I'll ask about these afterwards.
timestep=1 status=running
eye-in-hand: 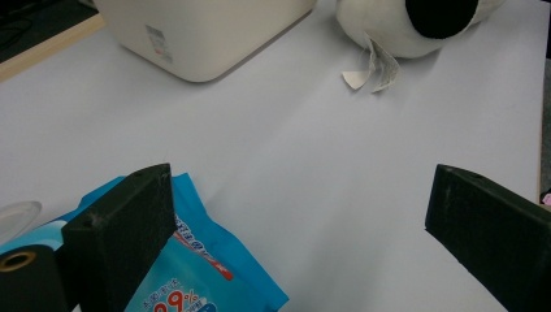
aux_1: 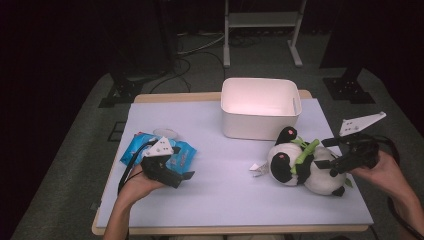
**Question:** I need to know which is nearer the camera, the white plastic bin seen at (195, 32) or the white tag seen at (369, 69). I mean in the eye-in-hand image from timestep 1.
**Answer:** the white plastic bin

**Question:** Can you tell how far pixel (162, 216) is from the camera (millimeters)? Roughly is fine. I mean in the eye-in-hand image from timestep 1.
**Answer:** 87 millimeters

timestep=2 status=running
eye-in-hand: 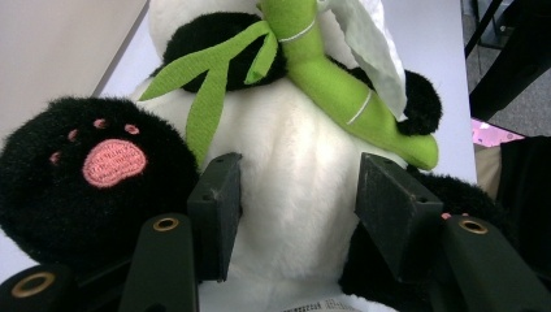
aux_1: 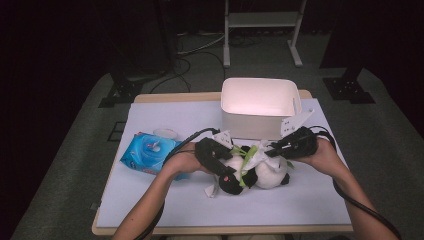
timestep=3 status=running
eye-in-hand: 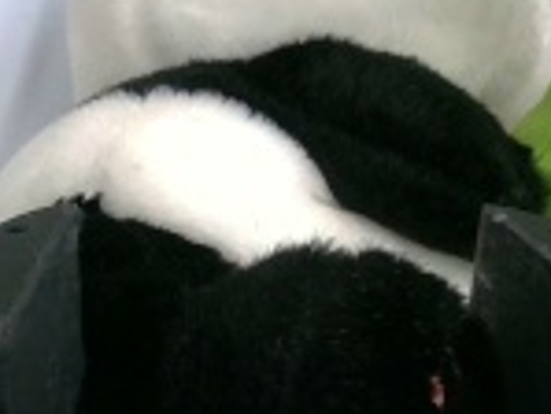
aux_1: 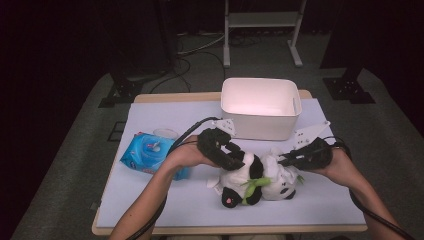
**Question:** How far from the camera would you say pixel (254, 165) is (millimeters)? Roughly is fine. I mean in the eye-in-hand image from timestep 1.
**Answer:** 241 millimeters

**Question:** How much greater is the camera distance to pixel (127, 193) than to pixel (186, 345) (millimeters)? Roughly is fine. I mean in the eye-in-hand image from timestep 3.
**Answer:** 30 millimeters

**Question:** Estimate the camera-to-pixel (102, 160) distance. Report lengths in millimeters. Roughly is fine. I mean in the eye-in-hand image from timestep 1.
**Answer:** 243 millimeters

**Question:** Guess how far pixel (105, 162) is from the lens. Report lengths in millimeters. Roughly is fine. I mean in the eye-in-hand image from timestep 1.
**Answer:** 243 millimeters

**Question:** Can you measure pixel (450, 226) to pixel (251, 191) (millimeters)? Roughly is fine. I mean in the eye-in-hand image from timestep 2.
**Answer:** 62 millimeters

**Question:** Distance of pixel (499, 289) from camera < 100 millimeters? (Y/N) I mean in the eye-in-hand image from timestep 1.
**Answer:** Y

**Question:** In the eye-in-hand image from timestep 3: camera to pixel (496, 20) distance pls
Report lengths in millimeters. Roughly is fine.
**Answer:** 170 millimeters

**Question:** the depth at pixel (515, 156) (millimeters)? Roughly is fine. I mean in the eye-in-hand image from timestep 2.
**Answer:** 337 millimeters

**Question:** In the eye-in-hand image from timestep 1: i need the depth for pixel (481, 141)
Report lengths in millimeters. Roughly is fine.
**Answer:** 256 millimeters

